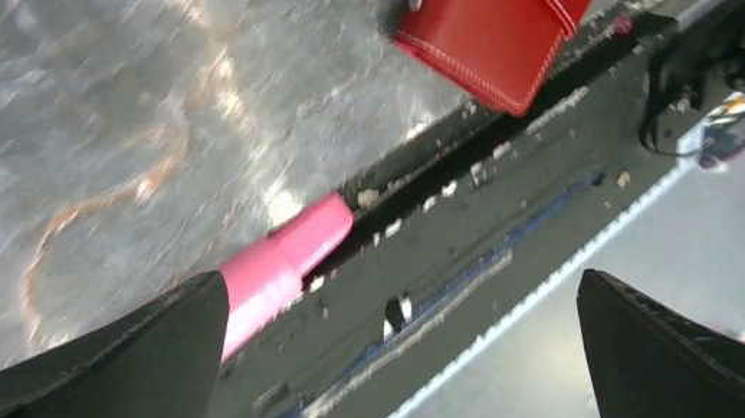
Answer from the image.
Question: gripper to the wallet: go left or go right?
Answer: right

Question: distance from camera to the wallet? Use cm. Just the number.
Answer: 23.0

